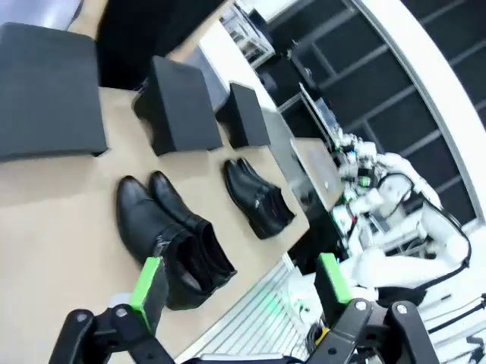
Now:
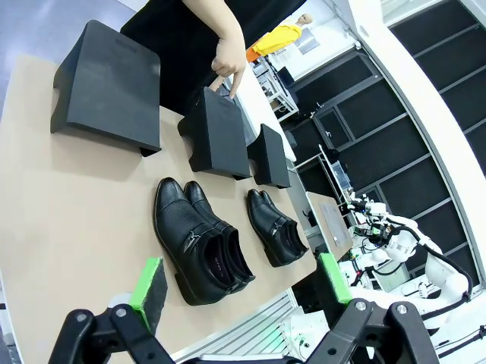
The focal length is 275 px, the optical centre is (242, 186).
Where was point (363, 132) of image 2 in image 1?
[343, 66]
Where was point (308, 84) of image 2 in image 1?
[282, 22]
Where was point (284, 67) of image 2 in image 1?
[253, 9]
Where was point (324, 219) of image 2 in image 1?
[313, 166]
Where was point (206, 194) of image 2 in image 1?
[175, 182]
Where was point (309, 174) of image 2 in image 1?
[293, 115]
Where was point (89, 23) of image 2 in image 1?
[4, 27]
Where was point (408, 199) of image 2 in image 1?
[397, 132]
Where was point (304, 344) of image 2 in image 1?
[305, 309]
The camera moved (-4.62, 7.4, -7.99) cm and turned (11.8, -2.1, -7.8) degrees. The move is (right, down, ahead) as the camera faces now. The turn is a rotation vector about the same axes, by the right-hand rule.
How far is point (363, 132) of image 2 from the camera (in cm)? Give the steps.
In image 1: (343, 66)
Lens distortion: too large to triangulate
Estimated depth ≈ 490.1 cm
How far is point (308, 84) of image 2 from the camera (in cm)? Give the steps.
In image 1: (282, 22)
Lens distortion: too large to triangulate
Estimated depth ≈ 563.5 cm
